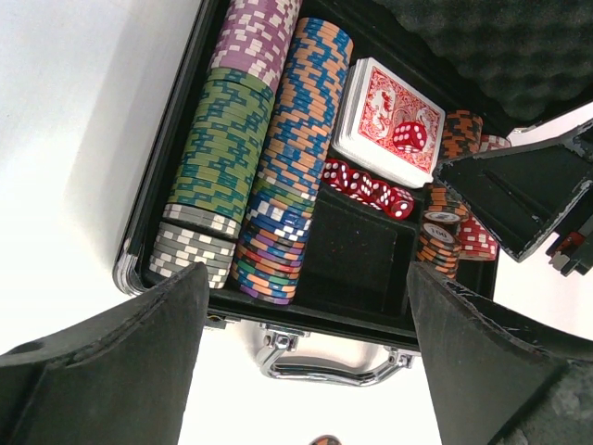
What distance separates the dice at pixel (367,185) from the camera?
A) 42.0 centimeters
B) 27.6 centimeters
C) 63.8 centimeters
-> B
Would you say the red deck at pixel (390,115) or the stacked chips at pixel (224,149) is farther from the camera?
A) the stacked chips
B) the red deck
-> B
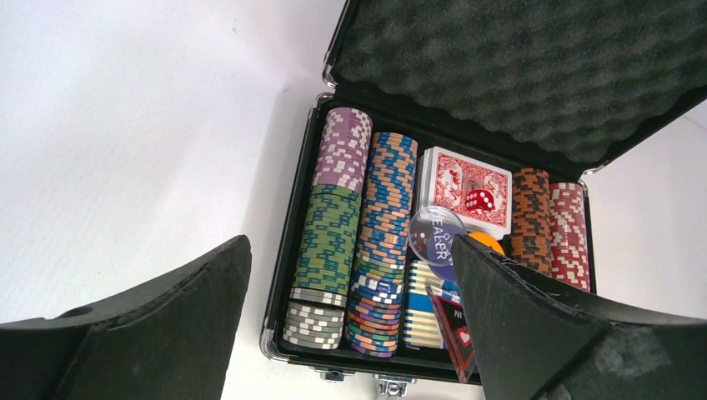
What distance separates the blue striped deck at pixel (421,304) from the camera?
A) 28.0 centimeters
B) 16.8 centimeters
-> A
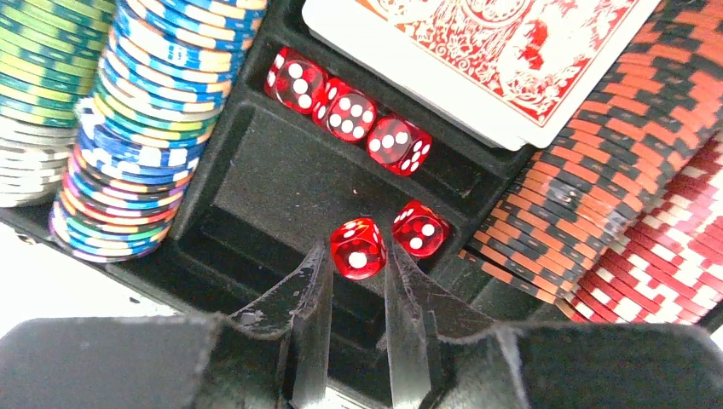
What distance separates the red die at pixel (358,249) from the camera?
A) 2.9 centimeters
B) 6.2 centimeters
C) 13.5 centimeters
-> C
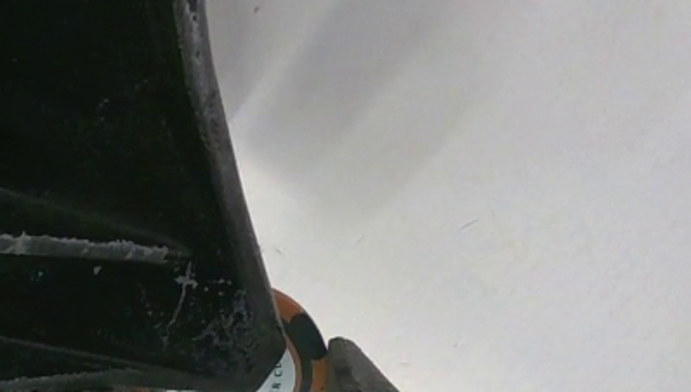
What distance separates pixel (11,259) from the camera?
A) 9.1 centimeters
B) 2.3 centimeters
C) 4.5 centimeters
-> A
